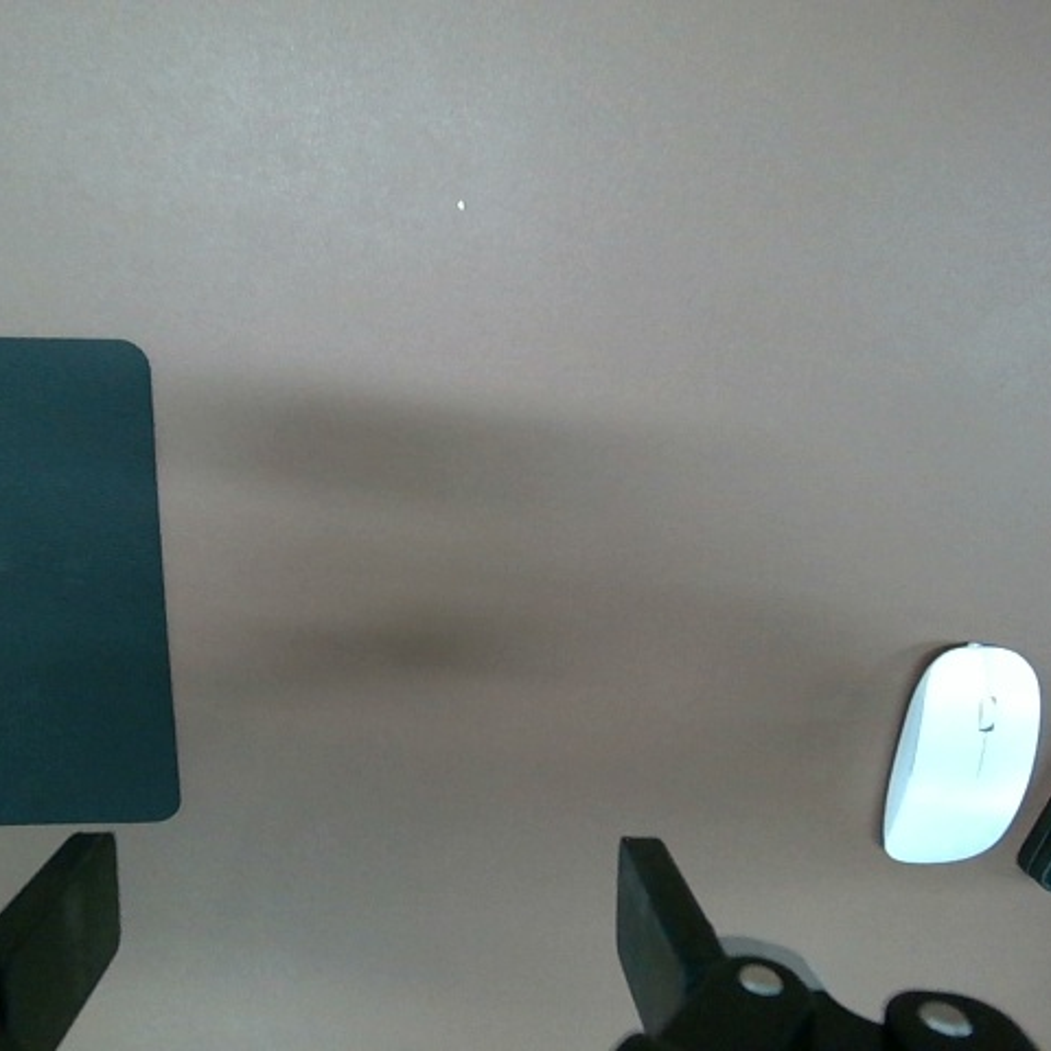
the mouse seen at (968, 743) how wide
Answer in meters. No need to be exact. 0.06 m
